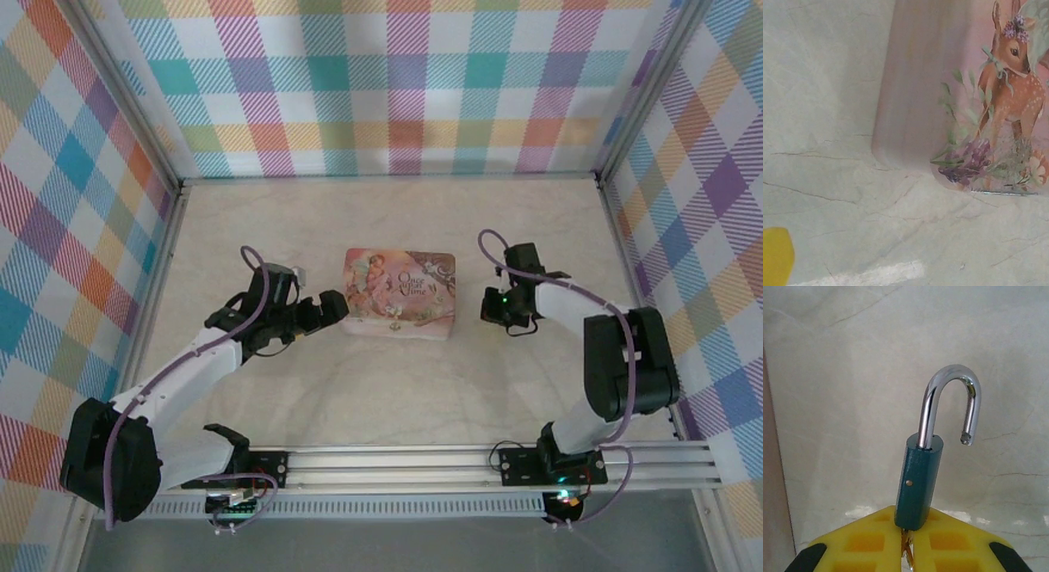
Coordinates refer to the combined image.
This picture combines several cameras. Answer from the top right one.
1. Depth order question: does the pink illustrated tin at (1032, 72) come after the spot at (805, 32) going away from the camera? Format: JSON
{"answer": false}
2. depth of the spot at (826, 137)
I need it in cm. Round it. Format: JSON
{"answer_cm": 18}
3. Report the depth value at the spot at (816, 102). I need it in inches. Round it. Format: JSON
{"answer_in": 7}
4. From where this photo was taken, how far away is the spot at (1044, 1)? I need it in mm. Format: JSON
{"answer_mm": 147}
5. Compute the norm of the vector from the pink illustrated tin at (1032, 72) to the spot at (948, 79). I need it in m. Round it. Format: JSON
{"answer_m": 0.05}
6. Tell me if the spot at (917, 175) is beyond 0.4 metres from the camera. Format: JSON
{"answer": false}
